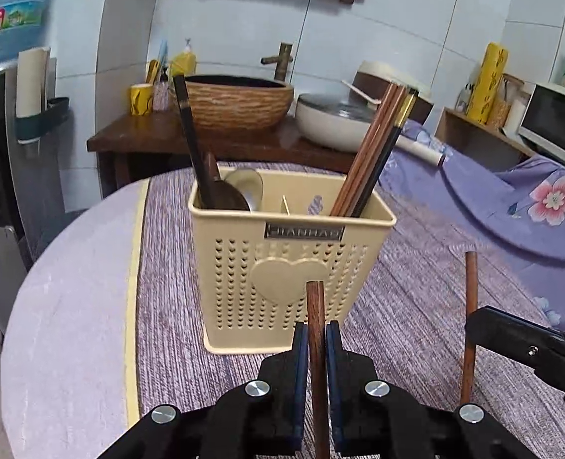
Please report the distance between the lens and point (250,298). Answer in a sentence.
Measured from the camera, point (250,298) is 23.2 cm away.
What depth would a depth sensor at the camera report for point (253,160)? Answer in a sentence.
The z-distance from the camera to point (253,160) is 79.9 cm.
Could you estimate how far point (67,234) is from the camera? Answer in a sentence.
The range from the camera to point (67,234) is 36.7 cm.
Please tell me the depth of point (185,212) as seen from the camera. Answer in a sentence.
The depth at point (185,212) is 45.3 cm.
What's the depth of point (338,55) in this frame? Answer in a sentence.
The distance from the camera to point (338,55) comes out to 105.1 cm.
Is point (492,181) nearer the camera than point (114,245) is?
Nope
